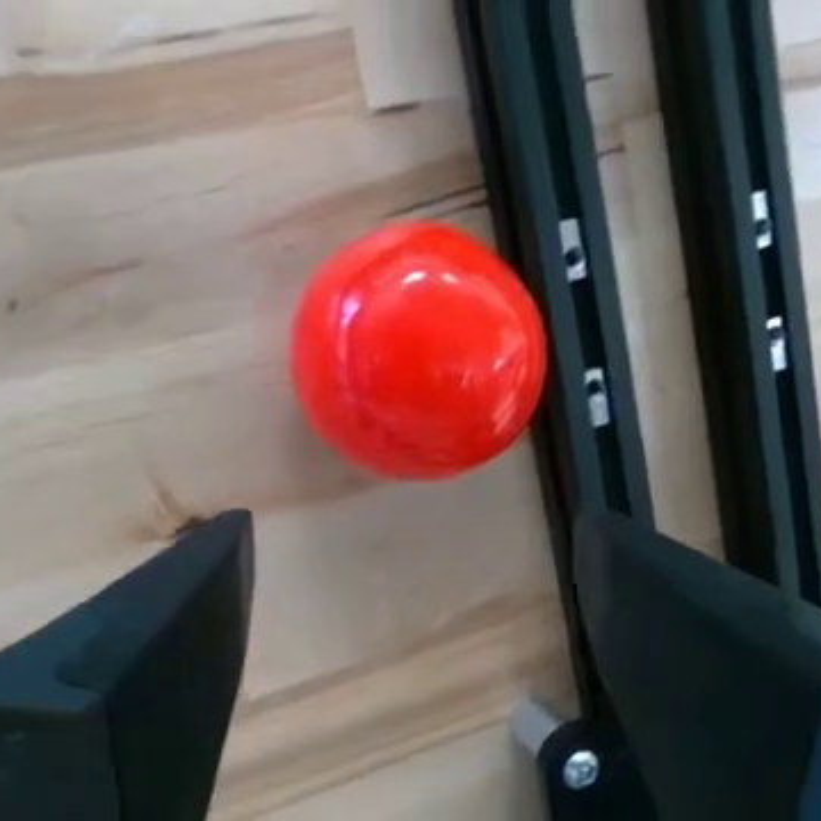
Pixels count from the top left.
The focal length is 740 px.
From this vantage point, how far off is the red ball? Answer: 0.15 metres.
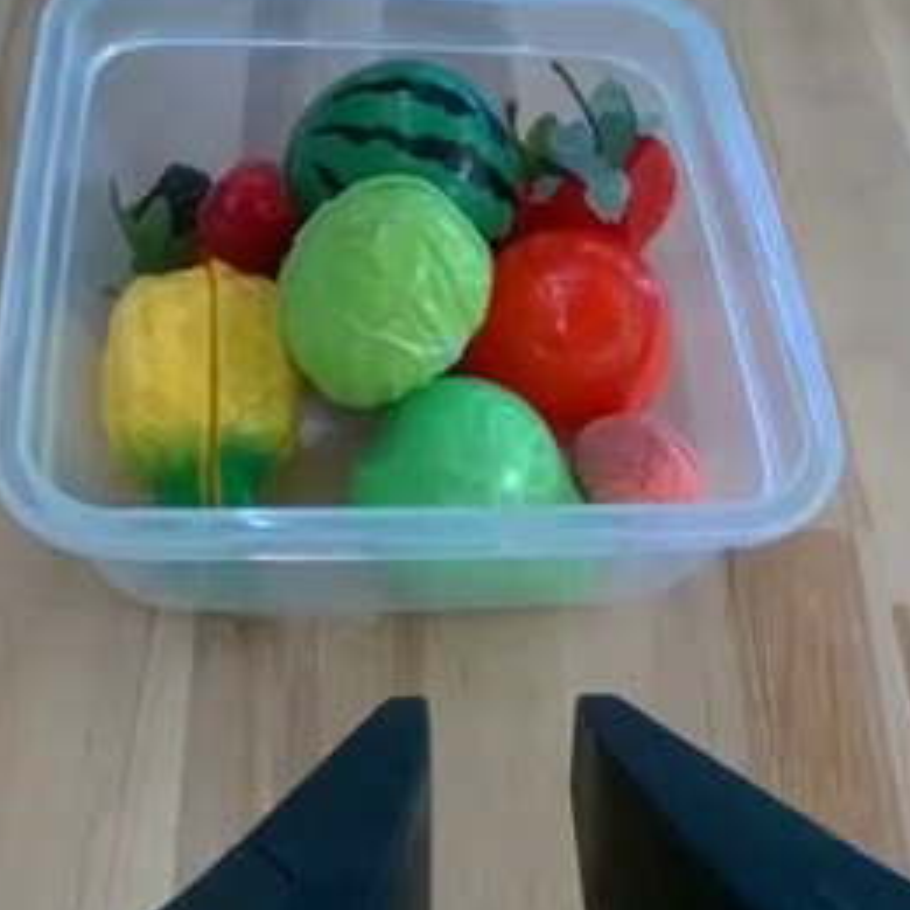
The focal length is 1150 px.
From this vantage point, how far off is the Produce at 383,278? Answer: 0.24 metres.
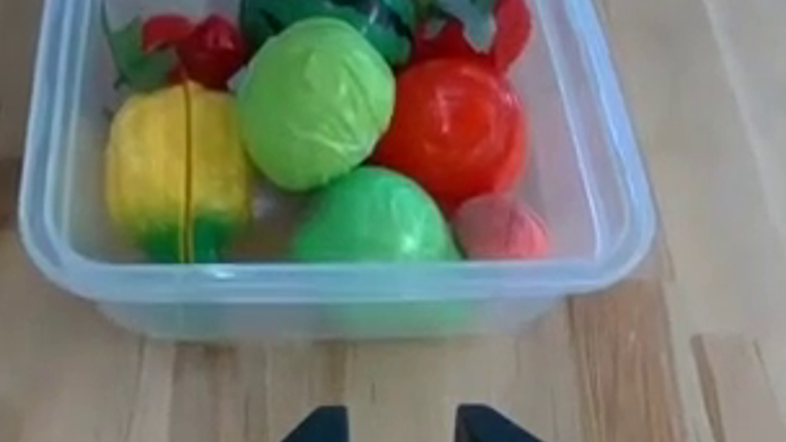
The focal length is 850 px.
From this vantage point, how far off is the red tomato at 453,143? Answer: 0.27 metres.
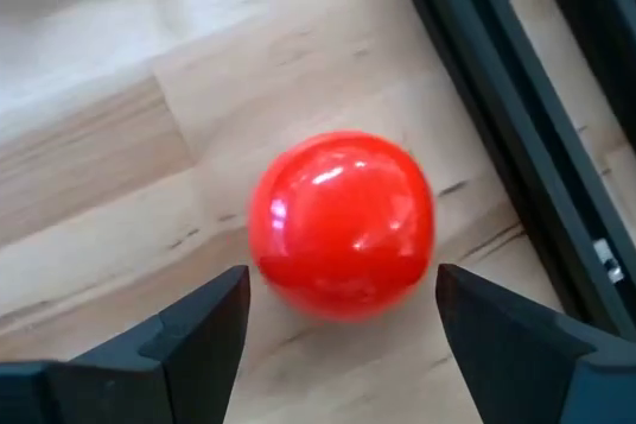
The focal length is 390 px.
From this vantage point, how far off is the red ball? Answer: 0.10 metres.
